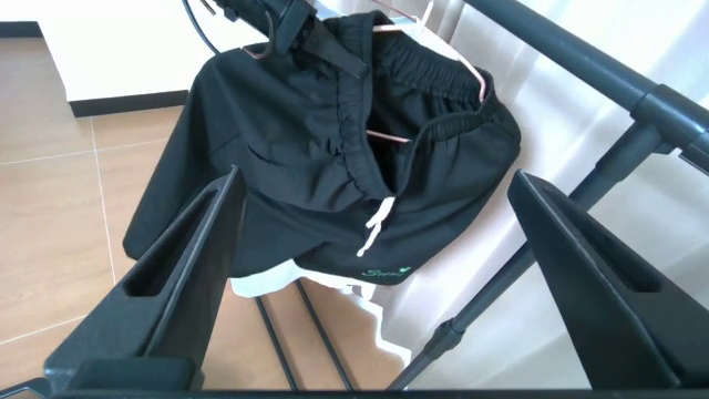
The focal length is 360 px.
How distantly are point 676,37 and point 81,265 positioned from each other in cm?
161.1

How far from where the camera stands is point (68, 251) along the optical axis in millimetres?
1198

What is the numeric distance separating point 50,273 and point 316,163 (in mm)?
1169

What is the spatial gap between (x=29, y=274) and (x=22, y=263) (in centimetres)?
5.3

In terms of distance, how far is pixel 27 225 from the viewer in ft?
4.00

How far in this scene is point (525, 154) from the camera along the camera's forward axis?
686 mm

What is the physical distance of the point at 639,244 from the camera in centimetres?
60.1

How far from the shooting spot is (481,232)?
32.12 inches

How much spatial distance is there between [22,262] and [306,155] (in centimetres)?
123.0

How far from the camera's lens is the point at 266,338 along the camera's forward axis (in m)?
1.22

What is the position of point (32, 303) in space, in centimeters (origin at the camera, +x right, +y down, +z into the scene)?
(-97.2, 31.2, 106.7)

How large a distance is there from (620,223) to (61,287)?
1.50 m

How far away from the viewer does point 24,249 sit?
3.821ft

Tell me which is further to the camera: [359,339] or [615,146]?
[359,339]

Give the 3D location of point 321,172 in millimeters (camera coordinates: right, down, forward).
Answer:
(-43, -38, 494)

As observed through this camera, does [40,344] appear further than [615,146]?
Yes

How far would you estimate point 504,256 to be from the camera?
0.77 metres

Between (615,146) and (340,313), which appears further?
(340,313)

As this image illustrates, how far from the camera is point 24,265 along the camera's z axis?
113.4 cm

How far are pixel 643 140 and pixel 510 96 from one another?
1.149 feet

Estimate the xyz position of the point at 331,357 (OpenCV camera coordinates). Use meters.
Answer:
(-0.073, 0.532, 1.207)
